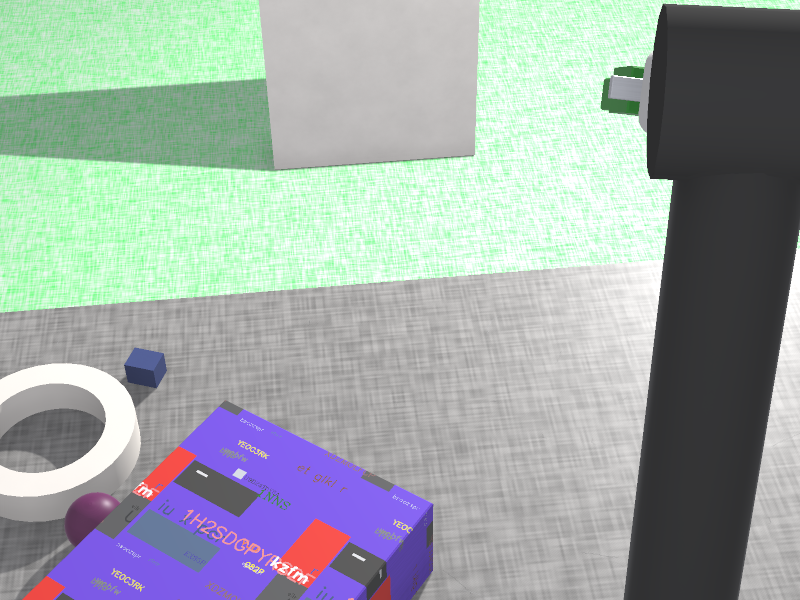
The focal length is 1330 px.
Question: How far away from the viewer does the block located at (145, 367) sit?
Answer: 884mm

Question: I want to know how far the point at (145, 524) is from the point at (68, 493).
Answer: 95mm

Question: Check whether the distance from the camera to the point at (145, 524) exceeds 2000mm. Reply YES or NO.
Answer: NO

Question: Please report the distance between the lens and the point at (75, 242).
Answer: 2102mm

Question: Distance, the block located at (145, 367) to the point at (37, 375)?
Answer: 70mm

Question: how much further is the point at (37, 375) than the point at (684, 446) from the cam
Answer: 422mm

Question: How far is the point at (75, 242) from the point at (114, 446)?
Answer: 1336mm

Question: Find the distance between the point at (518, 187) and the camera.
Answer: 2194mm

